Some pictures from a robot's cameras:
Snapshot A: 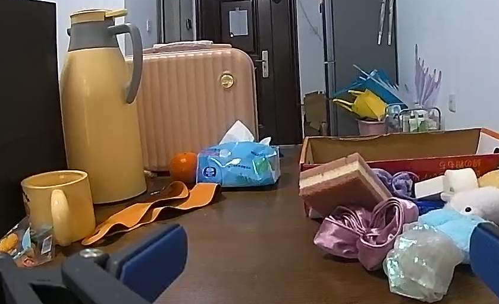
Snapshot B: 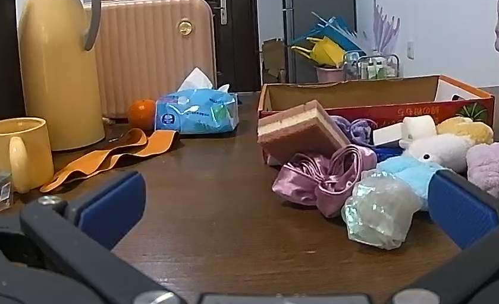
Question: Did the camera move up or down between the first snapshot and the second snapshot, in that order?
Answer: down

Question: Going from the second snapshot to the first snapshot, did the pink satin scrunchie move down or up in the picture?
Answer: down

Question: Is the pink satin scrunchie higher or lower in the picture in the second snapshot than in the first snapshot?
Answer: higher

